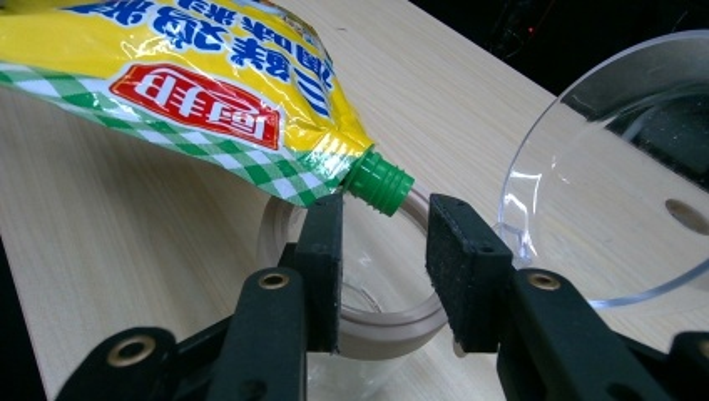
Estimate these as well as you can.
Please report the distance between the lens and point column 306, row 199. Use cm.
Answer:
13.0 centimeters
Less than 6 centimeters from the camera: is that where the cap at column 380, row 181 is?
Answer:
No
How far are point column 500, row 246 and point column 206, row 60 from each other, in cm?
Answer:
12.8 centimeters
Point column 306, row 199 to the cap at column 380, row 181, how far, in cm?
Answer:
2.9 centimeters
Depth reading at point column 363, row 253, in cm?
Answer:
24.8 centimeters
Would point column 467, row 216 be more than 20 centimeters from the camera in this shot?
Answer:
No
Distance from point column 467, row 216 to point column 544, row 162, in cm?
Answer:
7.1 centimeters
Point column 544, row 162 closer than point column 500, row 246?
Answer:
No
